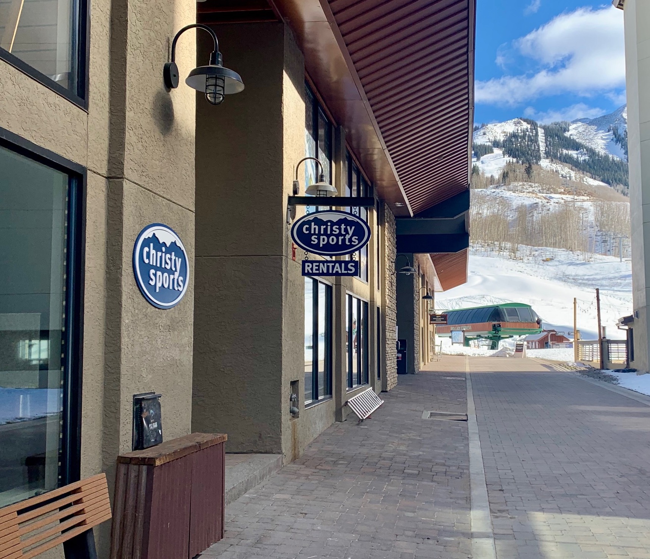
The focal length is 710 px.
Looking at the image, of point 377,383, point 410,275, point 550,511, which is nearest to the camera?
point 550,511

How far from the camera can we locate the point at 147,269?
4.82m

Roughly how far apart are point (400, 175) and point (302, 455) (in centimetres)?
847

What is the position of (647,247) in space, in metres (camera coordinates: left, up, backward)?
(-12.53, 1.25, -27.50)

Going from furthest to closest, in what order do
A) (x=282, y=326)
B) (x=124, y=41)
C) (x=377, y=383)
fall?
(x=377, y=383), (x=282, y=326), (x=124, y=41)

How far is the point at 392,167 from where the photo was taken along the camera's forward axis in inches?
574

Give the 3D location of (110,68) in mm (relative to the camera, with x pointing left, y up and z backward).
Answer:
(1405, 1376, -4621)

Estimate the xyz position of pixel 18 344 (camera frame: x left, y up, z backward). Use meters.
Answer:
(1.66, -0.35, -3.84)

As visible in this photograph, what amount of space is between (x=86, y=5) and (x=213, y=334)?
4432mm

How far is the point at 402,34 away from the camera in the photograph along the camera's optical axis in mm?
9211

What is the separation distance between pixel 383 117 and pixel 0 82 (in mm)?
8849

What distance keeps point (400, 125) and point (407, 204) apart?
631 cm

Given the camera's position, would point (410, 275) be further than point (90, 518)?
Yes

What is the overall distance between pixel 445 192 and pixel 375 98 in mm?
9096

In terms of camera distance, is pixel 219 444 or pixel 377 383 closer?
pixel 219 444

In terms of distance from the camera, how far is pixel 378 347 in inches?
704

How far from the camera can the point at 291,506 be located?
20.8 ft

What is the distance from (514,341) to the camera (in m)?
70.4

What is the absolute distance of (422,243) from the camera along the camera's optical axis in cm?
2238

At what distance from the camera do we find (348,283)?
41.7ft

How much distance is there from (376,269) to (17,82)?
1411 cm

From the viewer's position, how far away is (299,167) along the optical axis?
9.14 meters

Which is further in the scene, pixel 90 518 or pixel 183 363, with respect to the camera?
pixel 183 363
